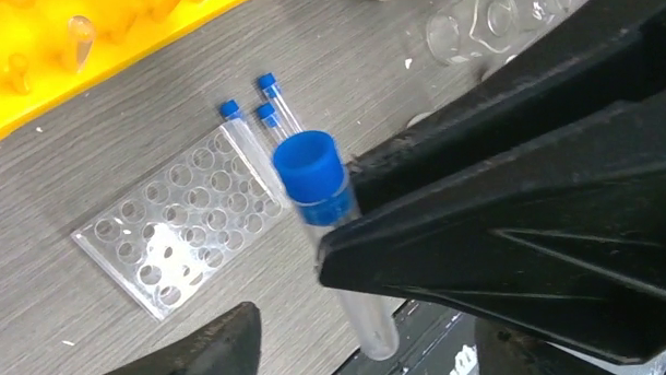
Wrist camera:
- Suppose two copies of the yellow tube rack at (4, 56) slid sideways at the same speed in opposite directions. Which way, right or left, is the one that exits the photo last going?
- Right.
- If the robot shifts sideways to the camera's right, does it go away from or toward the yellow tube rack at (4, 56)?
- Away from.
